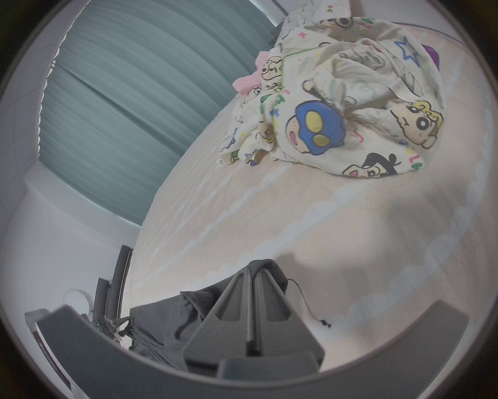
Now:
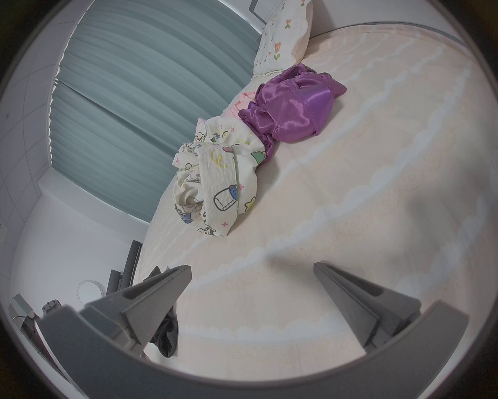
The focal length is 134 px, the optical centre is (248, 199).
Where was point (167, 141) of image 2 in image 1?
[167, 133]
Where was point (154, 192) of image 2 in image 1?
[148, 191]
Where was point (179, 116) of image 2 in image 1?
[182, 104]
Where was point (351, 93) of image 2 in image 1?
out of view
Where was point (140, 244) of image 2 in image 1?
[130, 249]
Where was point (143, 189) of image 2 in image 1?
[135, 187]
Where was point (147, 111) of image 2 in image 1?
[147, 97]
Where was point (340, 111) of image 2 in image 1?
out of view
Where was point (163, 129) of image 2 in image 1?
[163, 118]
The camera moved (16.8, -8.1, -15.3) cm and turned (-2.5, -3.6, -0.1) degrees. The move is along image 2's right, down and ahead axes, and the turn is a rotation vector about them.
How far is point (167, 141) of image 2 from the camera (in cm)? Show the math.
In image 1: (167, 133)
Lens distortion: too large to triangulate
Depth ≈ 136.1 cm
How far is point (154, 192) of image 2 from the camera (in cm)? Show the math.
In image 1: (148, 191)
Lens distortion: too large to triangulate
Depth ≈ 183.9 cm
